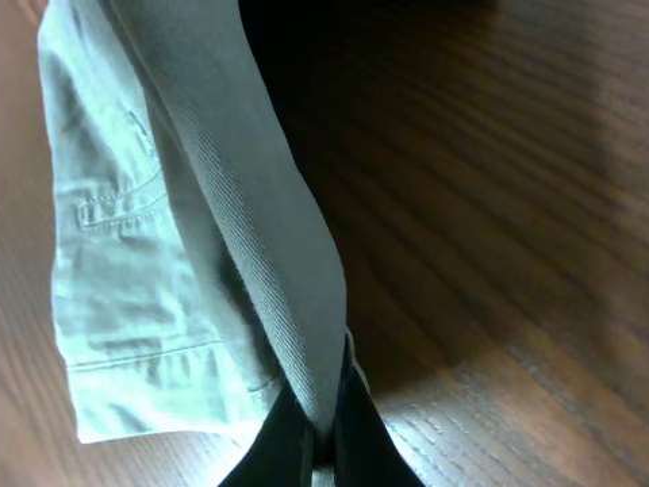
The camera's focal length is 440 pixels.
What is the distance between the camera and the point at <641, 98> in mm? -> 150
The point at <488, 288> nearer to the lens than the point at <2, 383>? Reply YES or NO. -> YES
Please report the distance between the lens and the point at <8, 226>. [mm] -> 307
Depth reading at the point at <326, 117> in mm? -> 207
The point at <594, 209> — depth in mm? -> 150
How far away from the viewer does the point at <586, 41> sit in mm? -> 162
